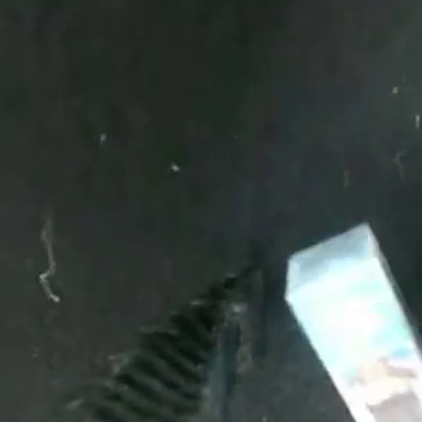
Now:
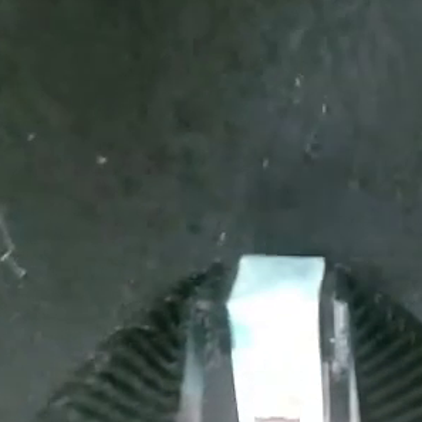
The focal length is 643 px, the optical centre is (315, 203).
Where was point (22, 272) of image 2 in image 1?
[54, 295]
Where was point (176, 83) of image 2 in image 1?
[270, 86]
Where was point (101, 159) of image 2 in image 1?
[174, 167]
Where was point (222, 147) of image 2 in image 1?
[305, 157]
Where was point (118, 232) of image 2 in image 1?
[175, 251]
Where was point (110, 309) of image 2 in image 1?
hidden
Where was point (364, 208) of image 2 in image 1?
out of view
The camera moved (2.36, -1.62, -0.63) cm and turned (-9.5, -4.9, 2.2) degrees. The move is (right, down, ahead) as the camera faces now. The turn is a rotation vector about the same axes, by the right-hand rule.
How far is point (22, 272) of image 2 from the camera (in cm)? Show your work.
In image 1: (54, 295)
Lens distortion: small
Corrected for the turn = (54, 295) rotated by (9.5, 4.9, -2.2) degrees = (120, 195)
Parallax in x = 120 - 22 = 98 px
Pixels from centre = 120 - 315 = -195 px
Depth = (focal length * move right - pixels from centre * move ahead) / parallax = (643 * 2.36 - (-195) * (-0.63)) / 98 = (1517.48 - 122.85) / 98 = 1394.63 / 98 = 14.2 cm
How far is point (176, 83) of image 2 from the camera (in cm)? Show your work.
In image 1: (270, 86)
Lens distortion: small
Corrected for the turn = (270, 86) rotated by (9.5, 4.9, -2.2) degrees = (318, -27)
Parallax in x = 318 - 176 = 142 px
Pixels from centre = 318 - 315 = 3 px
Depth = (focal length * move right - pixels from centre * move ahead) / parallax = (643 * 2.36 - 3 * (-0.63)) / 142 = (1517.48 - (-1.89)) / 142 = 1519.37 / 142 = 10.7 cm
